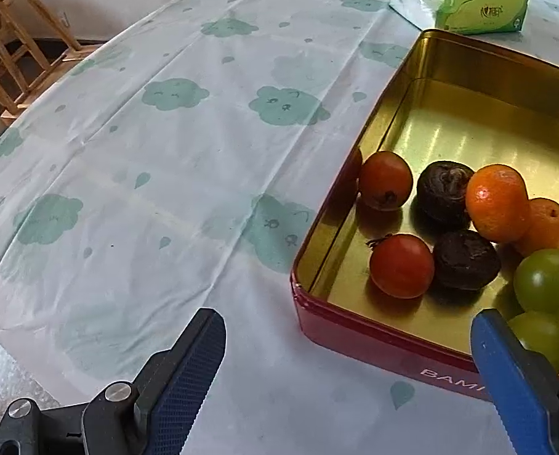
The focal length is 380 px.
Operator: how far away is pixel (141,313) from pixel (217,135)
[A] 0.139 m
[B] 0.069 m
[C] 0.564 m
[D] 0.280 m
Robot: A
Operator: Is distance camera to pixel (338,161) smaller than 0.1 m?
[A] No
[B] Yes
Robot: A
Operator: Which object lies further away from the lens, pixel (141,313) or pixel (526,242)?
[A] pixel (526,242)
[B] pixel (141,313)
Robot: B
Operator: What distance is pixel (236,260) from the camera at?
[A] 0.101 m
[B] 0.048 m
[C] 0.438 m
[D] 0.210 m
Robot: D
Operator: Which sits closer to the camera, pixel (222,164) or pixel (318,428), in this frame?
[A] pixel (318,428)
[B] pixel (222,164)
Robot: A
